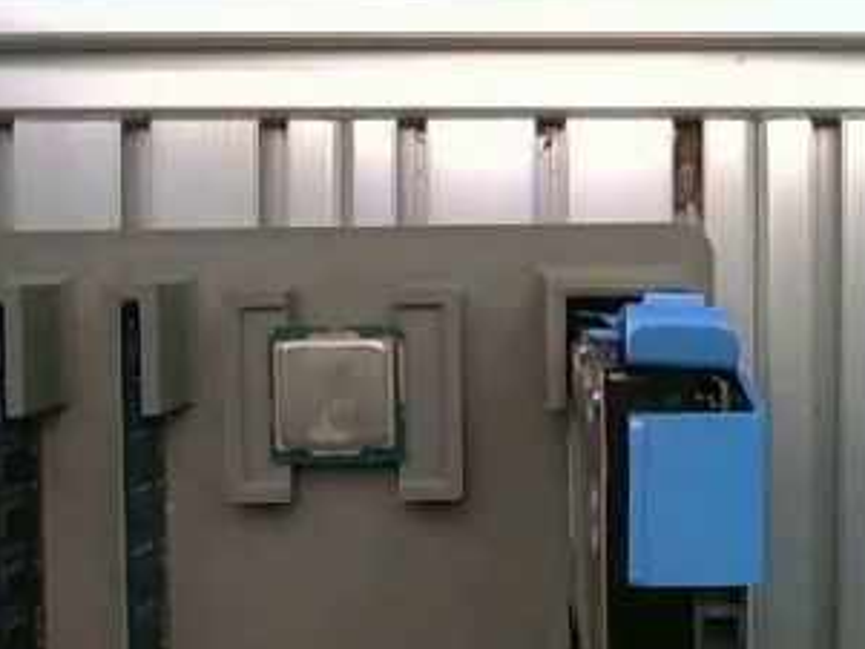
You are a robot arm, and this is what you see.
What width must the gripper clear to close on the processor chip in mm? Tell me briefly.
Best guess: 34 mm.
